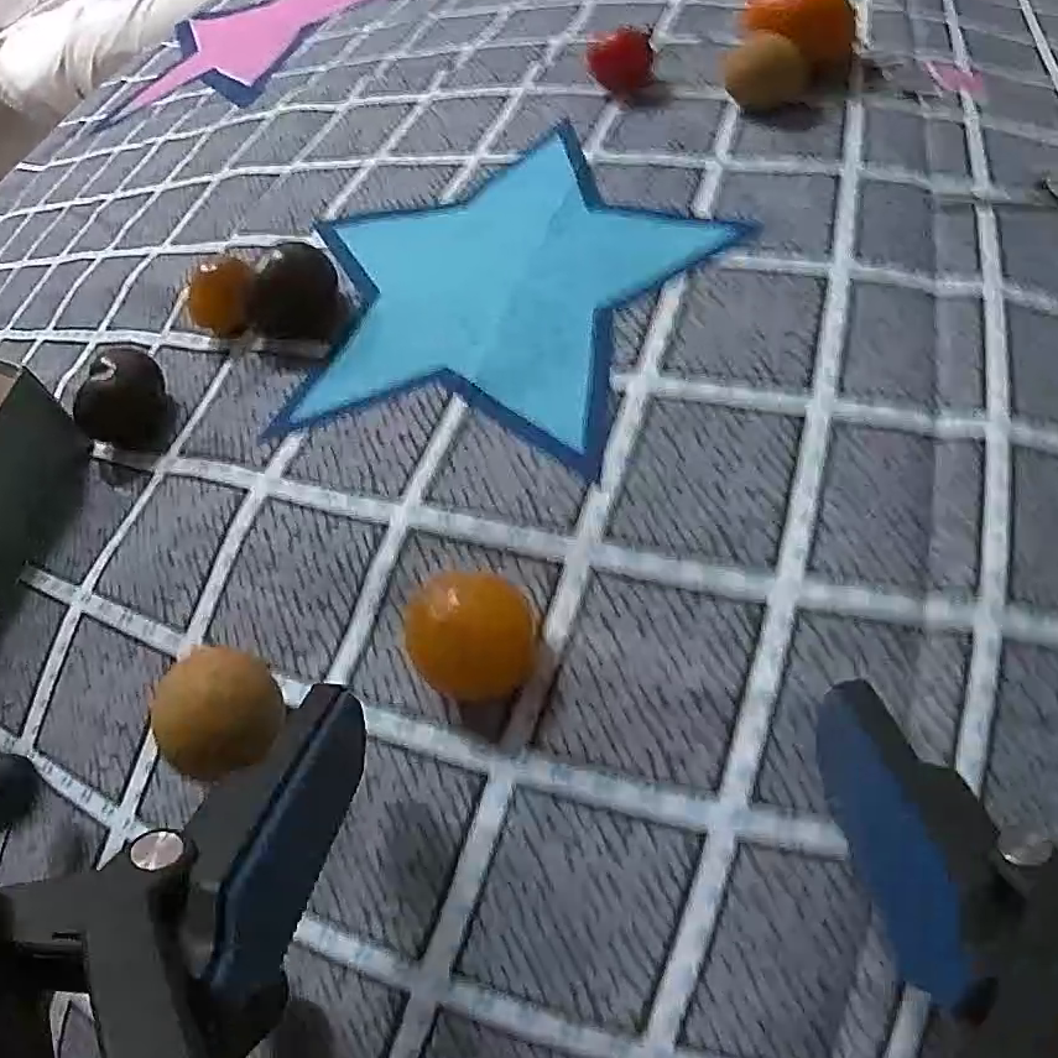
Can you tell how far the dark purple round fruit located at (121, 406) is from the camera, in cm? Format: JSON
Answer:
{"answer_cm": 17.8}
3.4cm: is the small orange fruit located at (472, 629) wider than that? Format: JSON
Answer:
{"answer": false}
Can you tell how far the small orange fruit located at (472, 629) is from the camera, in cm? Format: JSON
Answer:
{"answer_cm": 12.3}
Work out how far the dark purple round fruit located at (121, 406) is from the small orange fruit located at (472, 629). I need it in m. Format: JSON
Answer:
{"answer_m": 0.129}
